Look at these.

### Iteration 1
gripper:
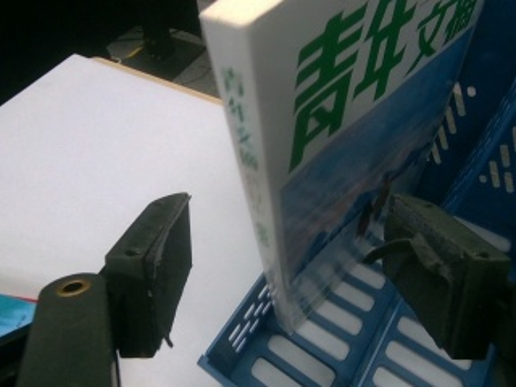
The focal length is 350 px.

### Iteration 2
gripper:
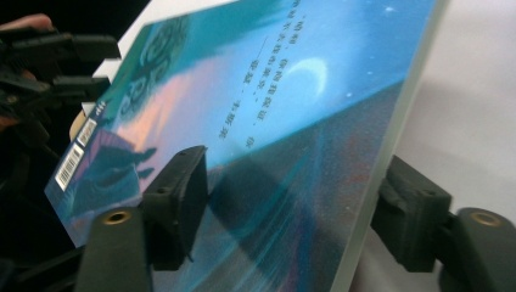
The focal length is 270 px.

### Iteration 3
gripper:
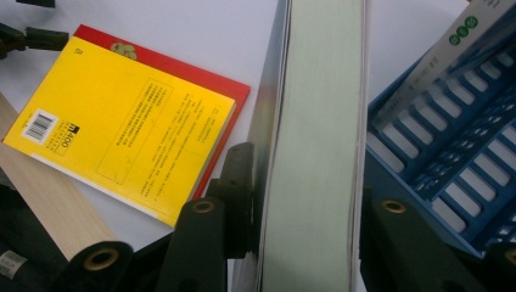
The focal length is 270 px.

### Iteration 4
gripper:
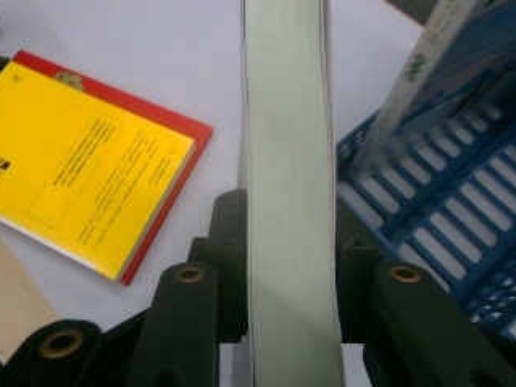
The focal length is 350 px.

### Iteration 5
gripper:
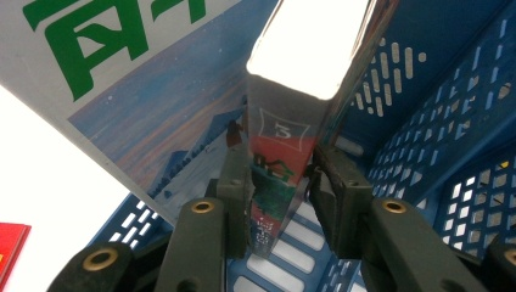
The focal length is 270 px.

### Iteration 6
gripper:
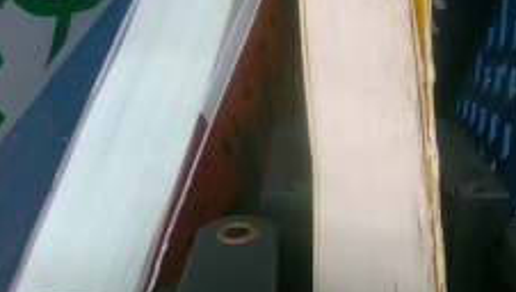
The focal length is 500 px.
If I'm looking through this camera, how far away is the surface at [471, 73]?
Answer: Looks like 20.7 cm.
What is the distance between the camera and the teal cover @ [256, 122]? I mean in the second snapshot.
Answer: Estimated at 9.9 cm.
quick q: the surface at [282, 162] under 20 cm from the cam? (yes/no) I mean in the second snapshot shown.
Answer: Yes.
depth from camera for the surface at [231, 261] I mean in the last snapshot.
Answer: Its depth is about 6.5 cm.
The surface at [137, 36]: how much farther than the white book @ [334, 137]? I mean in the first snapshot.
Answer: The gap is 160.9 cm.
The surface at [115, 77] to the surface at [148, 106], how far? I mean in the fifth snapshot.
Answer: Around 2.6 cm.
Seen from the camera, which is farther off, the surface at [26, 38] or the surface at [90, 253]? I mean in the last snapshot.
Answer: That would be the surface at [26, 38].
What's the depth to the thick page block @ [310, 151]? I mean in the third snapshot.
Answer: 6.6 cm.
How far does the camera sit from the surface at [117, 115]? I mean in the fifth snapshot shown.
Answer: About 12.2 cm from the camera.
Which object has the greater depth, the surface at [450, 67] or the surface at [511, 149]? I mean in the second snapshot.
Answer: That would be the surface at [450, 67].
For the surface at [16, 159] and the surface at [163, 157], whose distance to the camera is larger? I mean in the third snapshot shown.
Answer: It would be the surface at [16, 159].
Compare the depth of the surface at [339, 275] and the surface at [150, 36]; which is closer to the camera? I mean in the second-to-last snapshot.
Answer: The surface at [150, 36] sits closer.
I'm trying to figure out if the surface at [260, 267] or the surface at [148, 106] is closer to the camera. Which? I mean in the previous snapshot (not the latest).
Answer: The closer one is the surface at [148, 106].
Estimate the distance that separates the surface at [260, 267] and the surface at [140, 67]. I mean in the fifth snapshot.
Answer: Just about 21.1 cm.
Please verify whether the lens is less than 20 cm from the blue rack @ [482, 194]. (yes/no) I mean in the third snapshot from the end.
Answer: No.
